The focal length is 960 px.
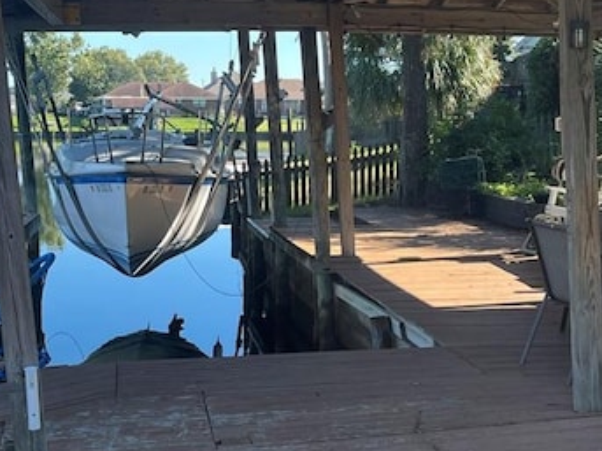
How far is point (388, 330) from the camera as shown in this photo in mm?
6671

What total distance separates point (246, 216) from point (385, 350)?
28.6ft

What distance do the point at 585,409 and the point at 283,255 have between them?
669cm

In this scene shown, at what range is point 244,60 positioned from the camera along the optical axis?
10.2 meters

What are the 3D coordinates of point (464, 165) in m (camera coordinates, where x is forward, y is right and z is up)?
(13.46, 2.29, 0.84)

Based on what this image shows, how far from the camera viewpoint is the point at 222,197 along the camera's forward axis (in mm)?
12587

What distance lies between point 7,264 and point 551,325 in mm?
3706

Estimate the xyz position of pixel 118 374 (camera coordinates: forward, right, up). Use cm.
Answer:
(537, -100, -82)

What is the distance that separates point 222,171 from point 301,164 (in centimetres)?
462

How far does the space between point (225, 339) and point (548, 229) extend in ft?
25.1

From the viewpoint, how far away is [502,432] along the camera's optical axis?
4.17m

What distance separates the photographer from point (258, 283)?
13123 millimetres

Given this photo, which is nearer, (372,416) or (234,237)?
(372,416)

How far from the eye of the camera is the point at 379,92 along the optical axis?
16.0 m

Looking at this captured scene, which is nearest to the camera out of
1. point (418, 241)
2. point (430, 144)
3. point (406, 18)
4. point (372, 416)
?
point (372, 416)

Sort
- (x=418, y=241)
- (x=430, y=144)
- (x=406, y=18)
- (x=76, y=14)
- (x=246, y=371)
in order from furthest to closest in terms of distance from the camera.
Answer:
(x=430, y=144) > (x=418, y=241) > (x=406, y=18) > (x=76, y=14) > (x=246, y=371)

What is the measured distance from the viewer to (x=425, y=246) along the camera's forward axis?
10.2 meters

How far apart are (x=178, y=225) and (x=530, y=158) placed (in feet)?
18.8

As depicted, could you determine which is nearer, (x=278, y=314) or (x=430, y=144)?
(x=278, y=314)

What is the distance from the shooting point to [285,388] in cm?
503

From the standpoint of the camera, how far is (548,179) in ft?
42.8

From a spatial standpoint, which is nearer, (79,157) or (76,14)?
(76,14)

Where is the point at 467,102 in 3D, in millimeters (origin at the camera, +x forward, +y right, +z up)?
(15604, 2718, 2002)
